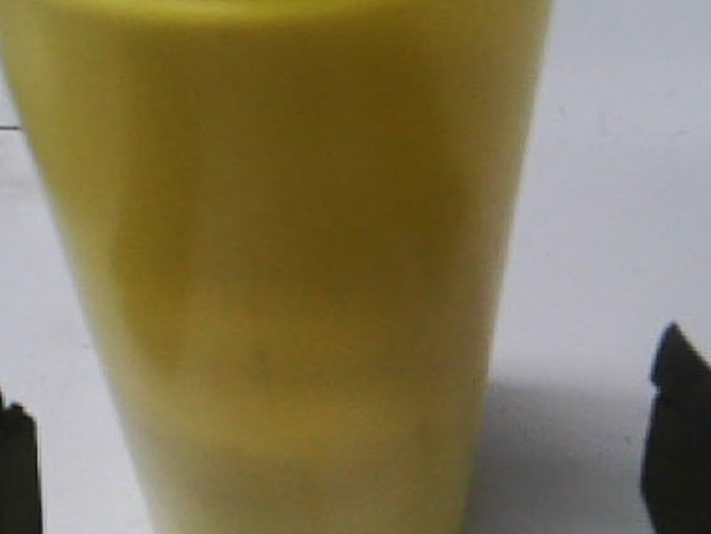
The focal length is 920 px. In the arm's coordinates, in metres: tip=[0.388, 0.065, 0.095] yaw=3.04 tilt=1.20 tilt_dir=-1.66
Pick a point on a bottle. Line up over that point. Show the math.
Bottle: pixel (287, 137)
Where the gripper would land: (339, 443)
Offset right in the image ≈ -0.003 m
Offset up in the image ≈ 0.003 m
Image right, in the arm's axes = (cos(yaw), sin(yaw)) = (cos(3.04), sin(3.04)) = (-0.995, 0.101)
Image up, in the arm's axes = (-sin(yaw), cos(yaw)) = (-0.101, -0.995)
Move = offset right × image right + offset up × image up = -0.003 × (-0.995, 0.101) + 0.003 × (-0.101, -0.995) = (0.003, -0.003) m
Goal = tip + move = (0.388, 0.065) + (0.003, -0.003) = (0.391, 0.062) m
Distance to move = √(0.003² + (-0.003)²) = 0.004 m
Already lined up (within 0.02 m)? 0.004 < 0.02, so yes
